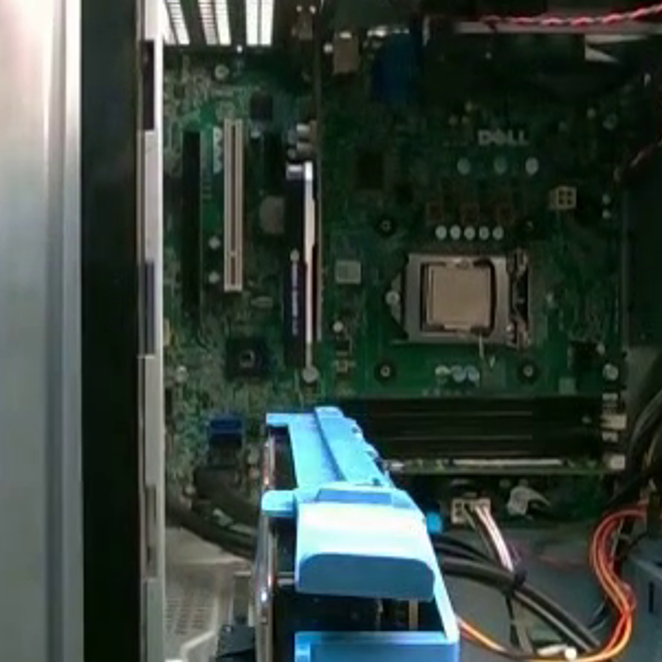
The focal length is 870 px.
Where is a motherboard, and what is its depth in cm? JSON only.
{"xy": [396, 223], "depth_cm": 44.8}
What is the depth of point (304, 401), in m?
0.446
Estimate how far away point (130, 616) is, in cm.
28.8
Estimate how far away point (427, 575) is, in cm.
10.7
